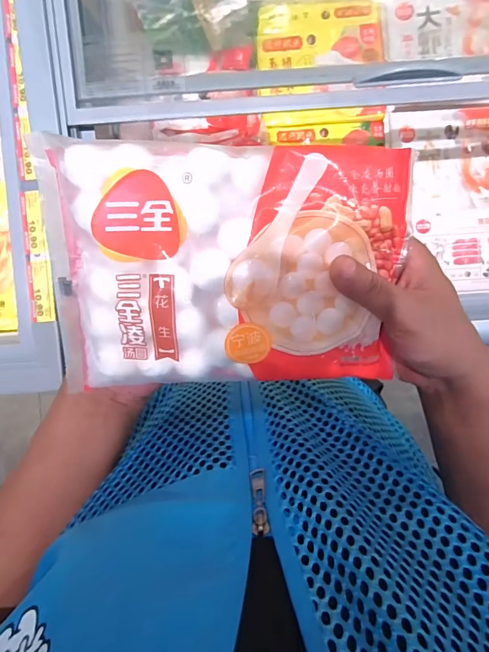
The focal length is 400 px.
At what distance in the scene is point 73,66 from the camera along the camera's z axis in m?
0.550

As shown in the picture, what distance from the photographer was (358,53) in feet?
2.725

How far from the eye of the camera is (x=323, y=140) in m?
0.872

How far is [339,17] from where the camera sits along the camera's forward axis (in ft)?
2.742

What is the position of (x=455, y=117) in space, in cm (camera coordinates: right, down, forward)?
(45.6, -45.1, 81.7)

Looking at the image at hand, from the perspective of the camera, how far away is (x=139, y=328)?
0.267 metres

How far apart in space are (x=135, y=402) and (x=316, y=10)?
938 millimetres

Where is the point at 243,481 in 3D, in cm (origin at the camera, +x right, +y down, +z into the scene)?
(0.0, 9.8, 25.6)

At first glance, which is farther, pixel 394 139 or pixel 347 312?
pixel 394 139

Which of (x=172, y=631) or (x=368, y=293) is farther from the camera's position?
(x=368, y=293)

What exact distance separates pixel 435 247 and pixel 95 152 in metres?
0.771

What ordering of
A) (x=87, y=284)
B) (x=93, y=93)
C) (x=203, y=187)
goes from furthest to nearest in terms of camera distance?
(x=93, y=93) → (x=87, y=284) → (x=203, y=187)

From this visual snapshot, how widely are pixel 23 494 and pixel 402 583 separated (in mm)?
278

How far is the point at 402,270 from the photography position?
26.1 cm

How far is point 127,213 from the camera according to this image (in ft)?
0.815

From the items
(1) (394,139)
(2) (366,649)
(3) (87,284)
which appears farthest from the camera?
(1) (394,139)

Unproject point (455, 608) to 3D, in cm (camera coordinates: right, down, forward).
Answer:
(10.1, 13.4, 18.9)

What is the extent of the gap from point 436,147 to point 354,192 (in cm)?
75.3

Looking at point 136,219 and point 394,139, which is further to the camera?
point 394,139

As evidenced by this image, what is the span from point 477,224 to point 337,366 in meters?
0.727

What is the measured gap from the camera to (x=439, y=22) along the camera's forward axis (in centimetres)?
77.3

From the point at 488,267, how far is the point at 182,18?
3.188ft

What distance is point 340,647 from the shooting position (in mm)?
178
